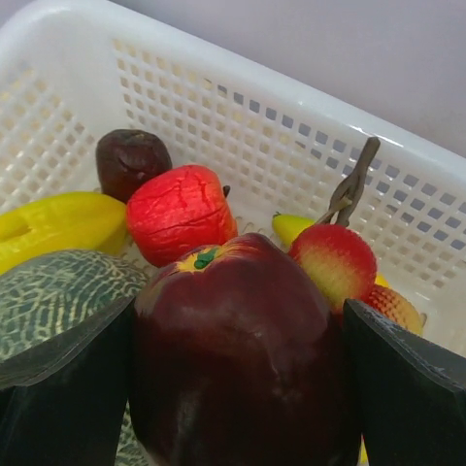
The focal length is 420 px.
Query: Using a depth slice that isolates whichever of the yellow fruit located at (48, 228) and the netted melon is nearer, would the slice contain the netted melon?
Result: Yes
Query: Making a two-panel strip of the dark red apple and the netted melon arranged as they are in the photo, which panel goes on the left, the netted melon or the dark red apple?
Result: The netted melon
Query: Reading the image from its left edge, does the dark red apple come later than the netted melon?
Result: Yes
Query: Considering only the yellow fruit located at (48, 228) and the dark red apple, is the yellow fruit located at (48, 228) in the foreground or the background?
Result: The background
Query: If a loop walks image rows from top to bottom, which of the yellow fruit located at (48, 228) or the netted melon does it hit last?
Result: The netted melon
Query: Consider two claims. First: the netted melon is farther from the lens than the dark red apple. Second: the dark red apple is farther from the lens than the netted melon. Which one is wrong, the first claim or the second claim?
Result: The second claim
